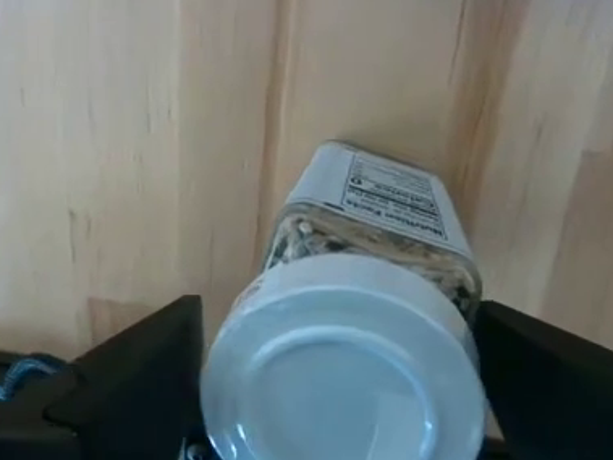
Q1. In this image, is the point at [236, 374] over 200 mm away from the camera?
A) No B) Yes
A1. A)

Q2. In this image, is the point at [507, 36] over 60 mm away from the camera?
A) Yes B) No
A2. A)

Q3. In this image, is the point at [118, 444] over 100 mm away from the camera?
A) No B) Yes
A3. A)

Q4. In this image, is the point at [71, 238] over 100 mm away from the camera?
A) No B) Yes
A4. B)

Q5. In this image, is the point at [75, 148] over 400 mm away from the camera?
A) Yes B) No
A5. B)

Q6. In this image, is the point at [290, 7] over 260 mm away from the camera?
A) Yes B) No
A6. B)

Q7. Give the depth of the point at [120, 276] relative to the camera.
A) 172 mm B) 80 mm
A7. A)

Q8. How far is the point at [236, 374] to the point at [507, 36]?
A) 178 mm B) 111 mm C) 284 mm D) 69 mm
A8. B)

